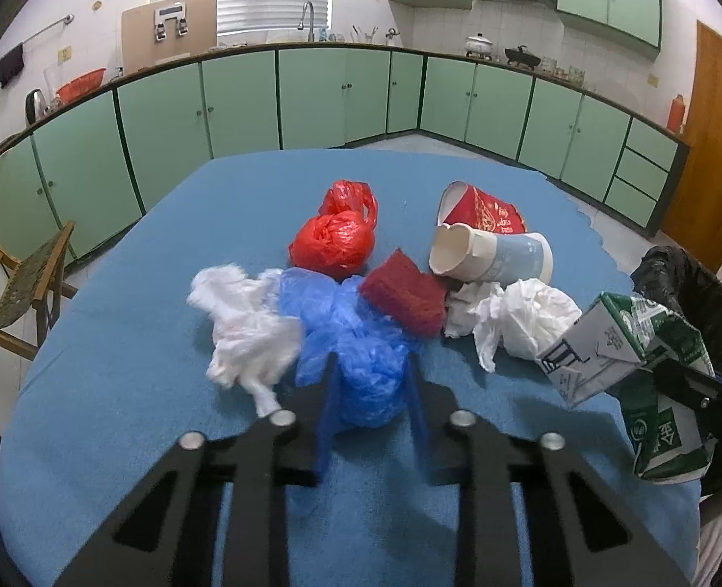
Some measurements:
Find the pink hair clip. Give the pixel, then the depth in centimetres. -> no pink hair clip in view
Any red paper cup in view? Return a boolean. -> true
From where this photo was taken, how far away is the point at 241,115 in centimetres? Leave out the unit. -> 130.7
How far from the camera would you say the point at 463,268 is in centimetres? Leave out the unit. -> 16.5
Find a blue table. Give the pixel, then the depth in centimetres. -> 126,360, 16.1 cm
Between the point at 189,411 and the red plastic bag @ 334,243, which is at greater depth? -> red plastic bag @ 334,243
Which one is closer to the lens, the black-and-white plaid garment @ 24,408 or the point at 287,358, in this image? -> not in this picture
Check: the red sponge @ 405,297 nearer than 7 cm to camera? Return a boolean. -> false
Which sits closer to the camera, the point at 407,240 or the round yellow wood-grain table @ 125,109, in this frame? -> round yellow wood-grain table not found
